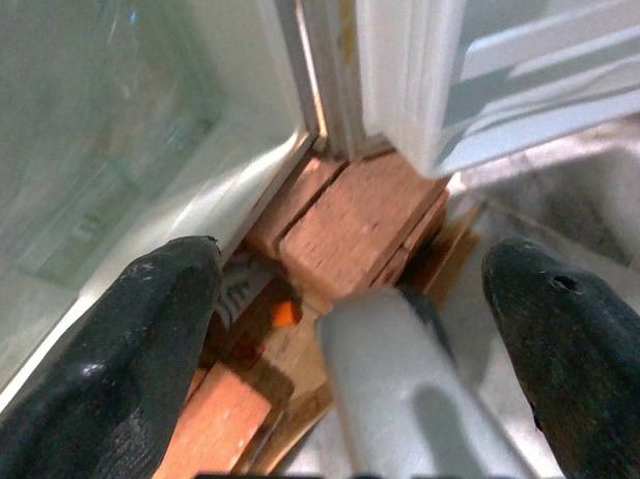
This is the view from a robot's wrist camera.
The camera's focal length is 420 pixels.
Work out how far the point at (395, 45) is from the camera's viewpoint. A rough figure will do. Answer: Roughly 255mm.
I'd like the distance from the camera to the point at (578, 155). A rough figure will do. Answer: About 620mm.
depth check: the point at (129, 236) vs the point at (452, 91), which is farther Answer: My answer is the point at (129, 236).
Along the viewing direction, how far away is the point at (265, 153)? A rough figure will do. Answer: I'd say 375mm.
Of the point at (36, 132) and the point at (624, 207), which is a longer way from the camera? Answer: The point at (624, 207) is further.
